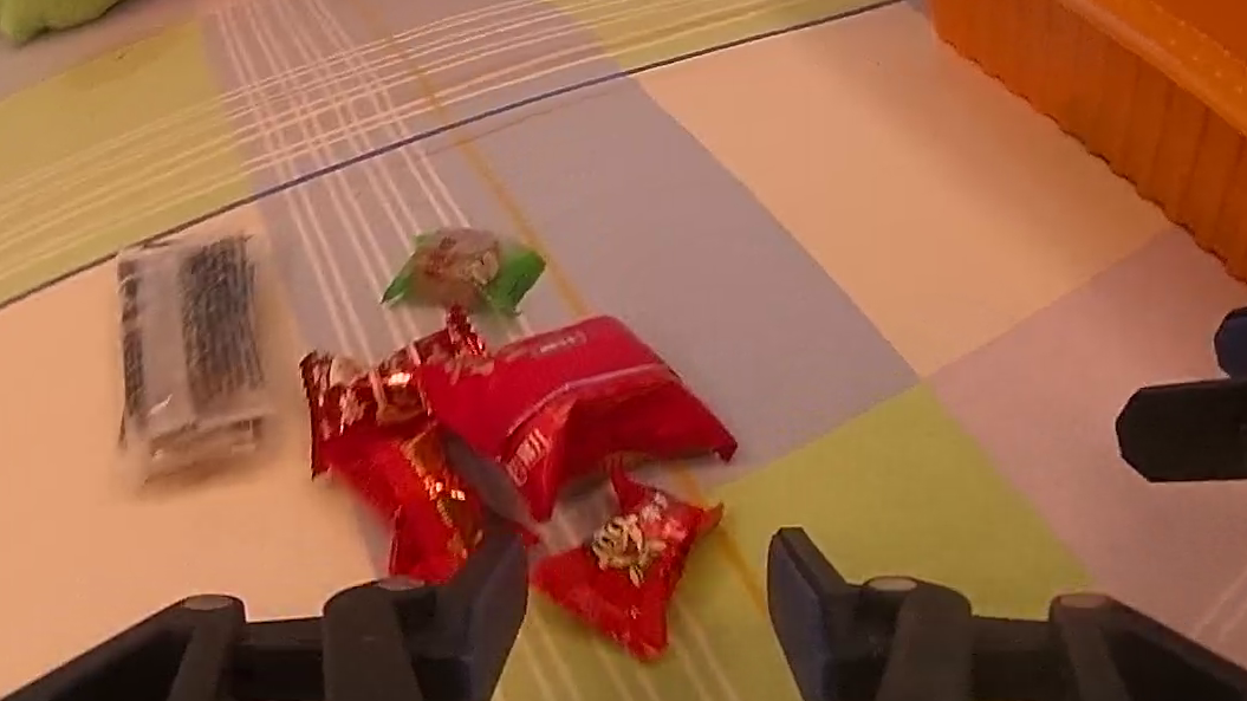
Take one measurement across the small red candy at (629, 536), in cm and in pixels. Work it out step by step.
Real span ≈ 3.2 cm
Opposite edges: (592, 626), (650, 486)
Span in the image = √((650 − 592)² + (626 − 486)²) = 152 px
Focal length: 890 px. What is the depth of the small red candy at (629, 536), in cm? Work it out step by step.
Depth = focal length × real span / span in the image = 890 × 3.2 / 152 = 18.7 cm
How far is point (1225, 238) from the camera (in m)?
0.25
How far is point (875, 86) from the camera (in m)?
0.33
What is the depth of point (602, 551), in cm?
17.7
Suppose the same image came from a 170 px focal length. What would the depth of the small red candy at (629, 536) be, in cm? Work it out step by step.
Depth = focal length × real span / span in the image = 170 × 3.2 / 152 = 3.6 cm
